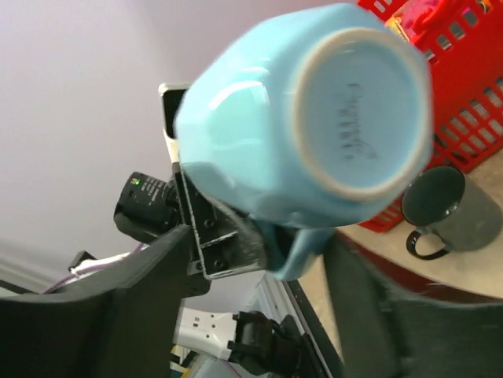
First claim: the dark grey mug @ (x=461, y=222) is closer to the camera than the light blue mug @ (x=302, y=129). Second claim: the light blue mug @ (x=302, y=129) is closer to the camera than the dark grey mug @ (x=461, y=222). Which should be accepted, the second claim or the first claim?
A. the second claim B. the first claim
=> A.
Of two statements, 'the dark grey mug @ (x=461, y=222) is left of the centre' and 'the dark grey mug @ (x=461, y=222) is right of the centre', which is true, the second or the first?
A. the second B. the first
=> A.
